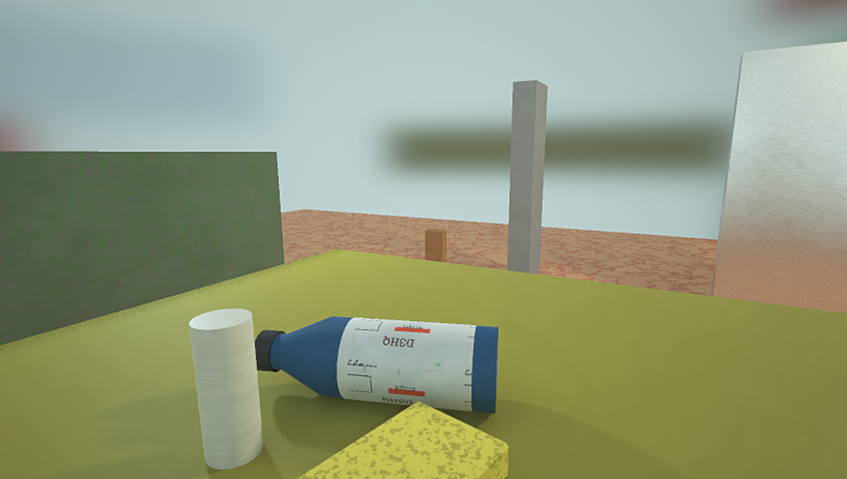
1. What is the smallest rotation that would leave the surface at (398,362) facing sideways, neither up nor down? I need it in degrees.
25
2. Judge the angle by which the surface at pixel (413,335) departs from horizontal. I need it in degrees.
25
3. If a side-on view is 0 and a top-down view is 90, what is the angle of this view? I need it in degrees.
11
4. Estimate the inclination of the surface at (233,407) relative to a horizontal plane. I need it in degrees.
90
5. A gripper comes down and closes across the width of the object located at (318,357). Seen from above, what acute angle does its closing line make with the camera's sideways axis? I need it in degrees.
79
